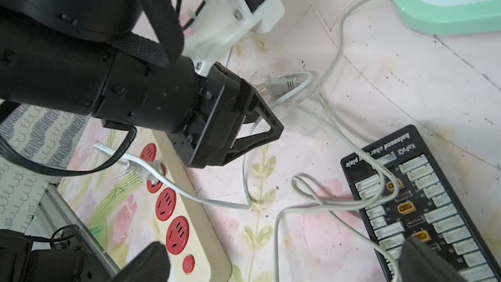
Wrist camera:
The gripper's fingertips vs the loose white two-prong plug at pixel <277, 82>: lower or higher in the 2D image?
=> lower
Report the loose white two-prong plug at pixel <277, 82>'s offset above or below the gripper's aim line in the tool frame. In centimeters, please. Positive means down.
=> 2.4
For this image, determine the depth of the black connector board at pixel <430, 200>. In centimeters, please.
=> 17.9
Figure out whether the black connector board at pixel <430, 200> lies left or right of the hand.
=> right
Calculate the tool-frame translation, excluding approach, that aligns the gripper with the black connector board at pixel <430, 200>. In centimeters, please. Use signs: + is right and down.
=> 10.6, 4.7
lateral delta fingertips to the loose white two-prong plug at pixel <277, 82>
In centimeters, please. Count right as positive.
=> -0.7
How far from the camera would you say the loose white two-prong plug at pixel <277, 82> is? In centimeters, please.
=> 31.5
